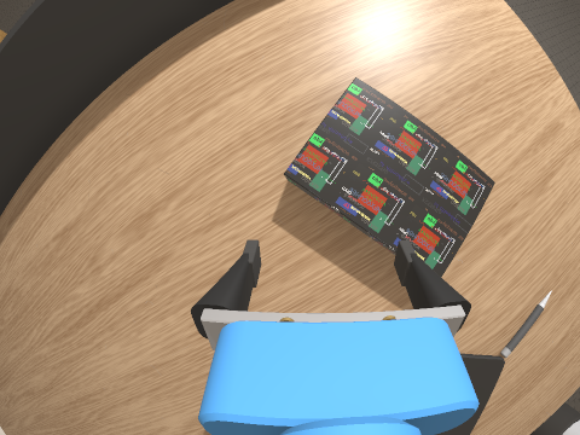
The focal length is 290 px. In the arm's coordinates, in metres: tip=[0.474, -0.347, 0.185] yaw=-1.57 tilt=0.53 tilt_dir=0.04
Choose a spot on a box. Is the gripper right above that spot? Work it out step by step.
Box: pixel (392, 177)
Going straight down, the gripper lands at: (323, 239)
Gap right in the image ≈ 0.053 m
Gap up in the image ≈ 0.051 m
Image right, in the arm's axes = (cos(yaw), sin(yaw)) = (cos(-1.57), sin(-1.57)) = (0.001, -1.000)
Image up, in the arm's axes = (-sin(yaw), cos(yaw)) = (1.000, 0.001)
Move = gap right * image right + gap up * image up = 0.053 * (0.001, -1.000) + 0.051 * (1.000, 0.001) = (0.051, -0.053) m
Target = tip + move = (0.474, -0.347) + (0.051, -0.053) = (0.525, -0.400) m
Distance to move = sqrt(0.051^2 + (-0.053)^2) = 0.074 m
Lined up (within 0.02 m)? 0.074 >= 0.02, so no
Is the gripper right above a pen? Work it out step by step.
Pen: pixel (525, 328)
Going straight down, the gripper lands at: (323, 239)
Gap right in the image ≈ 0.226 m
Gap up in the image ≈ -0.101 m
Image right, in the arm's axes = (cos(yaw), sin(yaw)) = (cos(-1.57), sin(-1.57)) = (0.001, -1.000)
Image up, in the arm's axes = (-sin(yaw), cos(yaw)) = (1.000, 0.001)
Move = gap right * image right + gap up * image up = 0.226 * (0.001, -1.000) + (-0.101) * (1.000, 0.001) = (-0.101, -0.226) m
Target = tip + move = (0.474, -0.347) + (-0.101, -0.226) = (0.373, -0.573) m
Distance to move = sqrt((-0.101)^2 + (-0.226)^2) = 0.248 m
Lined up (within 0.02 m)? 0.248 >= 0.02, so no
